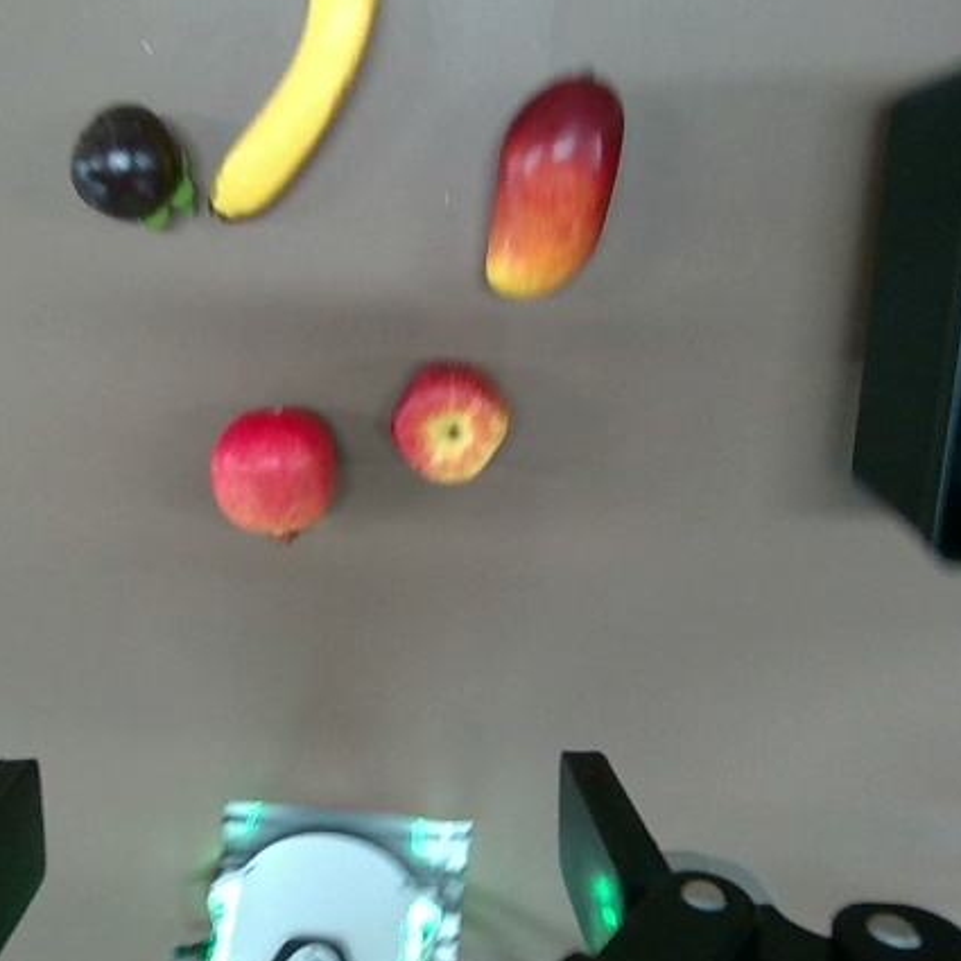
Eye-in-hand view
Operator: Euclidean distance, fingertips → the banana? In centimeters, please. Number only.
Robot: 40.3
Operator: Fingertips to the box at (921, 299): how far? In centimeters, please. Number only.
Robot: 42.5
Operator: how far left-right is the apple relative to the hand
In centimeters, please.
Robot: 6.2 right
